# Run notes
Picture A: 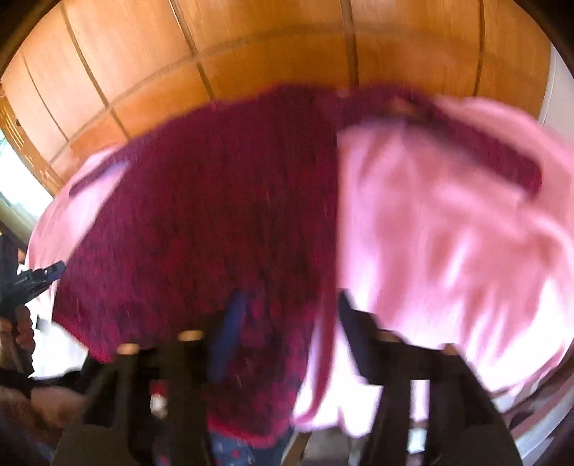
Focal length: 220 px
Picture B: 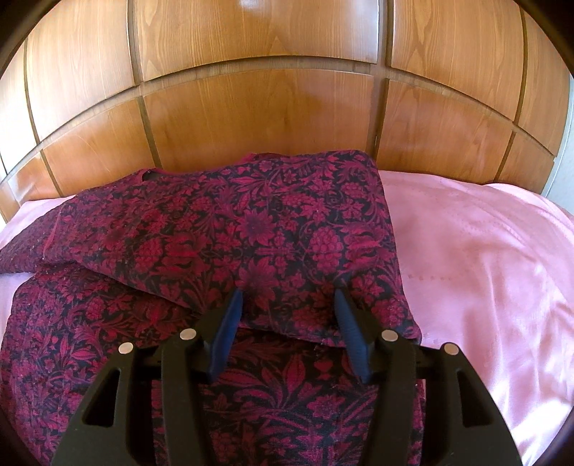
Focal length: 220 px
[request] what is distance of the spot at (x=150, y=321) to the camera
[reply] It's roughly 11.9 cm from the lens.
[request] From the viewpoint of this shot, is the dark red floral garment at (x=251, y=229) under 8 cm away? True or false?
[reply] false
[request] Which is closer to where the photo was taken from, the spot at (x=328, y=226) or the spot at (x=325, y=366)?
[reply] The spot at (x=325, y=366), by the look of it.
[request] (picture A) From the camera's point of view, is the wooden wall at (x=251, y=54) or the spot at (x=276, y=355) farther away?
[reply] I think the wooden wall at (x=251, y=54).
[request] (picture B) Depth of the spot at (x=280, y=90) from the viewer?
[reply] Depth: 26.6 cm.
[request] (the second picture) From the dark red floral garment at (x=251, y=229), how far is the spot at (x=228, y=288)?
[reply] Straight line: 4.1 cm.
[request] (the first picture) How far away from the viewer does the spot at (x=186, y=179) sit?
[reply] 26.1 cm from the camera.
